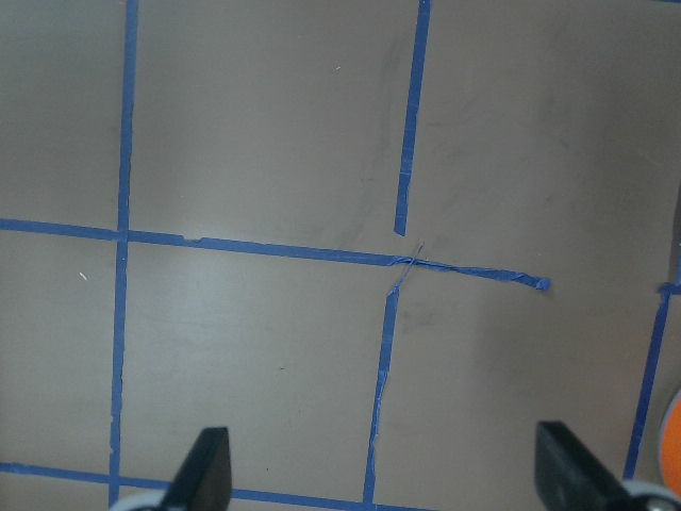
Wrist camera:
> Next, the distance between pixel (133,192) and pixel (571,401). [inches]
17.0 inches
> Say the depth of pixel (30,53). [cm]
41.5 centimetres
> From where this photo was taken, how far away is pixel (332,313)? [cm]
43.9 centimetres
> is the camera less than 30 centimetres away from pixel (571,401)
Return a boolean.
false
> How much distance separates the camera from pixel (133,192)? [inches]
16.9 inches
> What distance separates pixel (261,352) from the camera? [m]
0.447 metres
